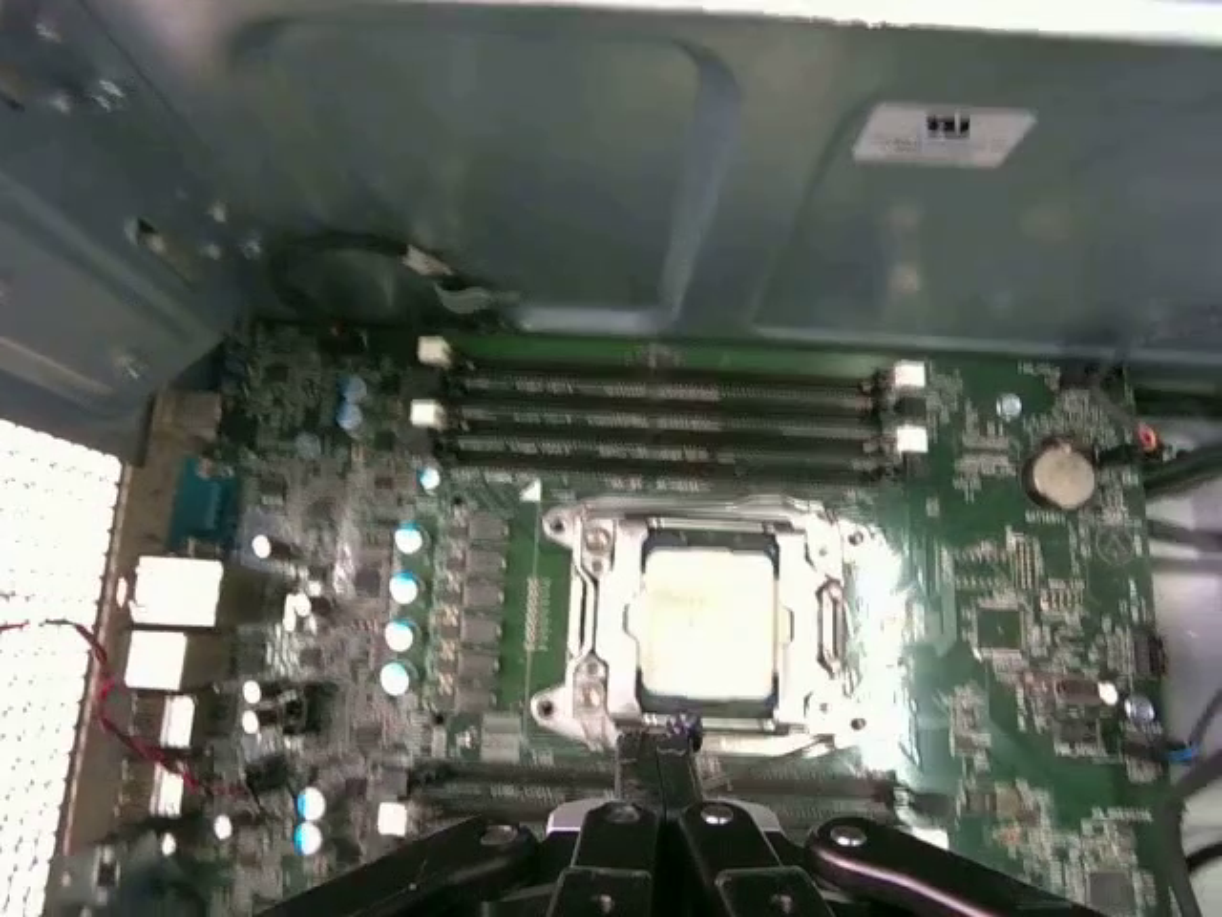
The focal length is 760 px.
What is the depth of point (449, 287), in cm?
22.9
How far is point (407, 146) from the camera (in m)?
0.162
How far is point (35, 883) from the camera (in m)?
0.179
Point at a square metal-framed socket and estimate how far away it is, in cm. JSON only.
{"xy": [581, 623], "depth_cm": 23.3}
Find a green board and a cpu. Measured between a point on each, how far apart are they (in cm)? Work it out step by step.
Green board: at (993, 612), depth ~ 23.9 cm
Cpu: at (709, 623), depth ~ 22.8 cm
Difference across the image ~ 9.2 cm
Depth difference = 23.9 - 22.8 = 1.1 cm
Straight-line distance = sqrt(difference across the image**2 + depth difference**2) = sqrt(9.2**2 + 1.1**2) = 9.3 cm
